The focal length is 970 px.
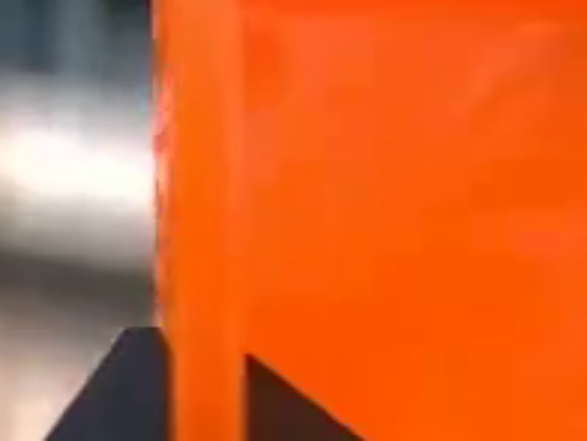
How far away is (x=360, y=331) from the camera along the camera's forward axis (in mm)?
192

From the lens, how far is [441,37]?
0.201 meters

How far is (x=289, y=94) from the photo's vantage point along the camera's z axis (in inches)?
7.47

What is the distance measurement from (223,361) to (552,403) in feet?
0.457

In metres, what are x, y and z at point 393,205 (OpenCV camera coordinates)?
(0.018, -0.003, 0.196)

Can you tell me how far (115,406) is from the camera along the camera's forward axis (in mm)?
82

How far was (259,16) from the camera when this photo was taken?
7.42 inches

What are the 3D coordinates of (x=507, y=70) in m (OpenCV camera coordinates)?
(0.040, -0.029, 0.205)

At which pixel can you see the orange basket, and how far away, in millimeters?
(199, 328), 79 millimeters

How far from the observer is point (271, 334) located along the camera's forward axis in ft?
0.609

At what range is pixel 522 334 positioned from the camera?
0.667 feet

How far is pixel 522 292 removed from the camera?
0.204m
